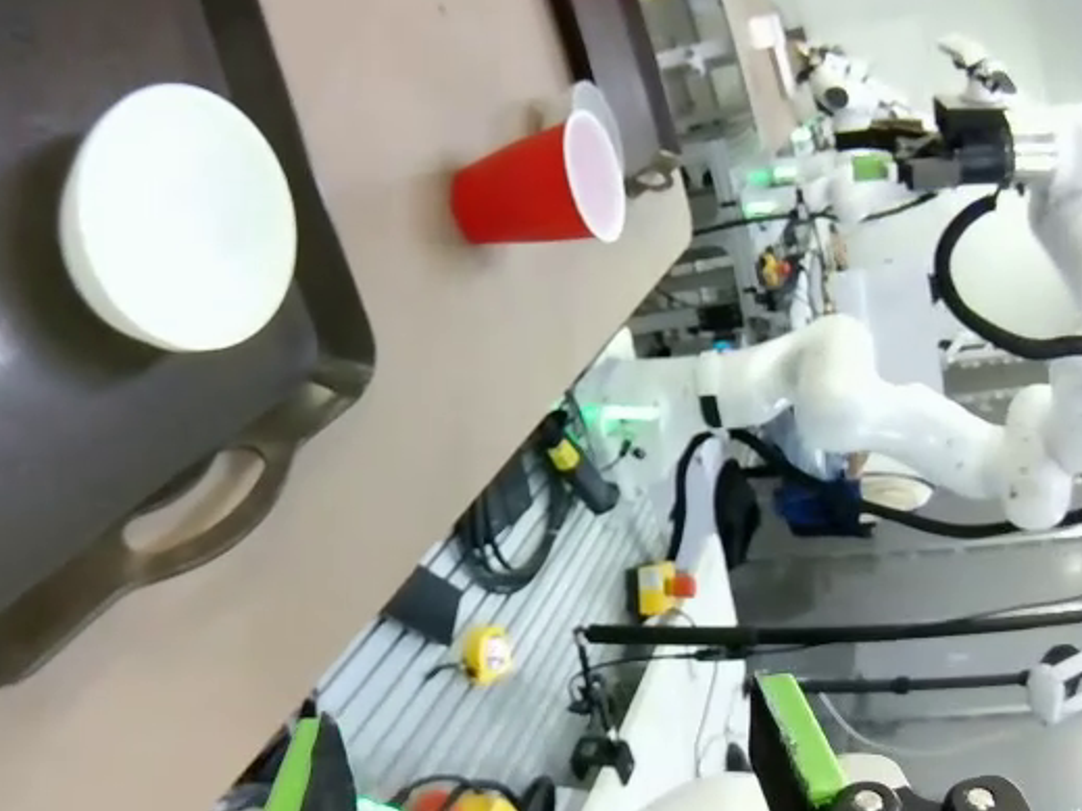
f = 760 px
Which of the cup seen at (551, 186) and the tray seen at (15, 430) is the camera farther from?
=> The cup
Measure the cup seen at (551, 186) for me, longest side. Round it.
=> 13 centimeters
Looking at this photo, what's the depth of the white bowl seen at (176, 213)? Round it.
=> 27 centimeters
